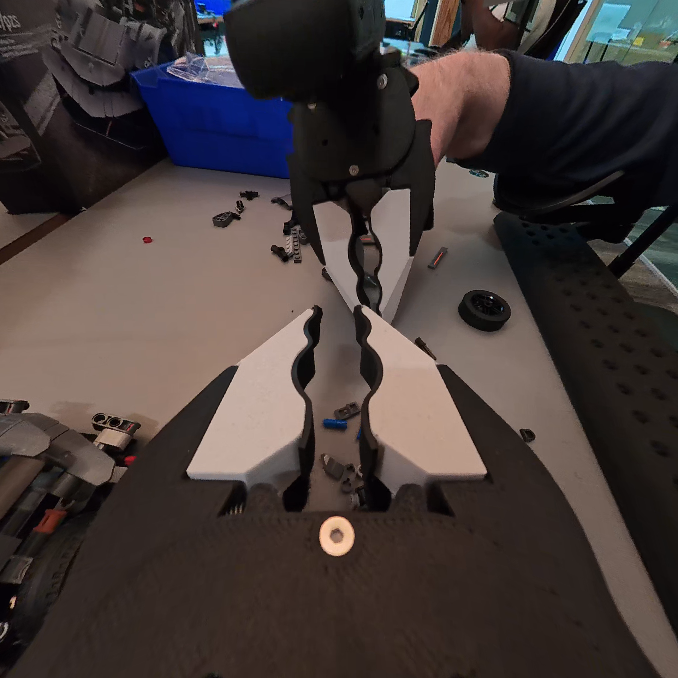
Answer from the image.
Question: How much greater is the camera distance to the black perforated chair at x=605, y=330 than to the spot at pixel x=259, y=398 (centimeters)? Roughly is fine.
Answer: Approximately 16 cm.

Question: Say the depth of the blue bin at x=220, y=121. In centimeters, please. Roughly is fine.
Answer: Approximately 37 cm.

Question: Camera distance of the black wheel at x=484, y=310 (centimeters)? Roughly is fine.
Answer: Approximately 26 cm.

